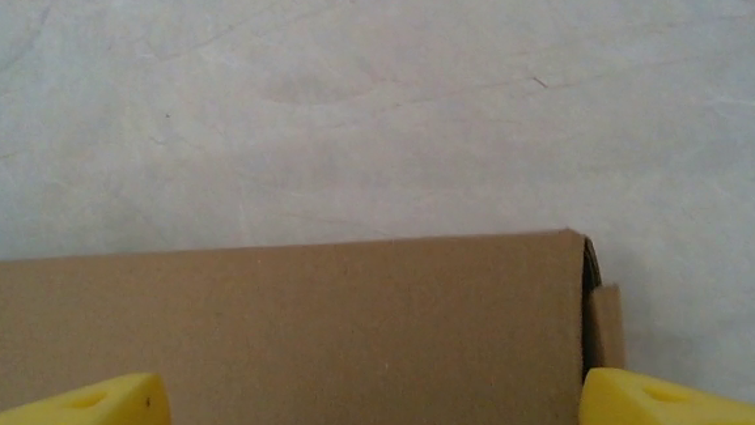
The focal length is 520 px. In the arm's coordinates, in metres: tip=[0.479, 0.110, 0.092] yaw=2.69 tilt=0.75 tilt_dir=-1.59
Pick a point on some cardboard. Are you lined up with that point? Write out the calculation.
Cardboard: pixel (372, 378)
Spot straight below the gripper: (422, 376)
Error right in the image: about -0.013 m
Error up in the image: about -0.001 m
Image right, in the arm's axes = (cos(yaw), sin(yaw)) = (cos(2.69), sin(2.69)) = (-0.900, 0.436)
Image up, in the arm's axes = (-sin(yaw), cos(yaw)) = (-0.436, -0.900)
Move = error right * image right + error up * image up = -0.013 * (-0.900, 0.436) + (-0.001) * (-0.436, -0.900) = (0.012, -0.005) m
New position = tip + move = (0.479, 0.110) + (0.012, -0.005) = (0.491, 0.105) m
Length of the move = sqrt(0.012^2 + (-0.005)^2) = 0.013 m
Lined up (within 0.02 m)? 0.013 < 0.02, so yes
